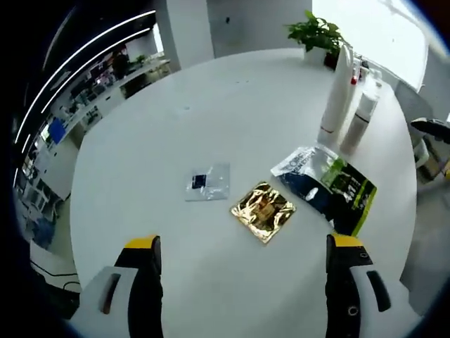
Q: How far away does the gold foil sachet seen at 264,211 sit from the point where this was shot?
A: It's 18.3 centimeters away.
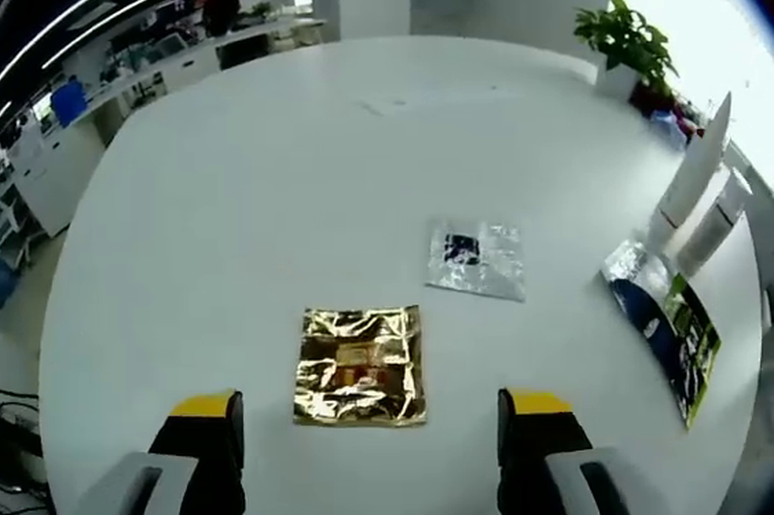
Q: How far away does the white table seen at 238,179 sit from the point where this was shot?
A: It's 24.1 centimeters away.
